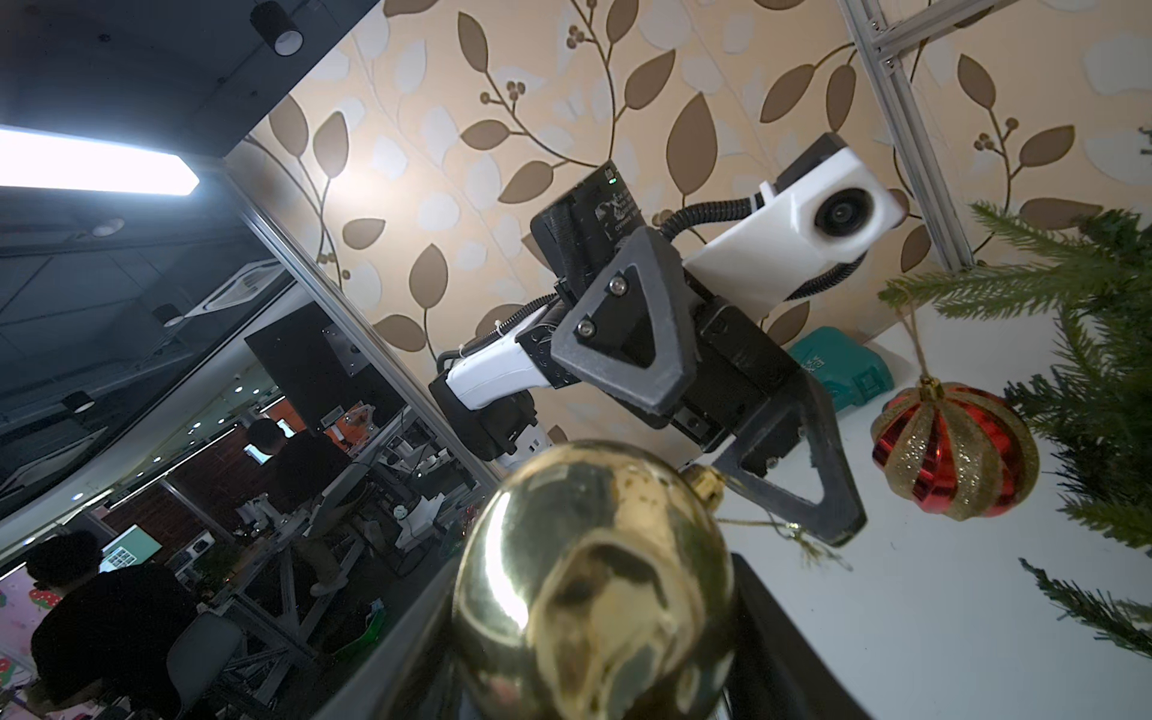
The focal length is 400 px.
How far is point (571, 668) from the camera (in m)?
0.07
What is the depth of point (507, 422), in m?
0.48
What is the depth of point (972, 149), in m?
0.66
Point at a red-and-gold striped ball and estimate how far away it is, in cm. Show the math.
Position in the image: (953, 452)
Edges: (935, 513), (974, 388)
Size in pixels = √((974 - 935)² + (513 - 388)²) = 131 px
True size ≈ 7.2 cm
Depth = focal length · true size / size in pixels = 400 · 7.2 / 131 = 22.0 cm
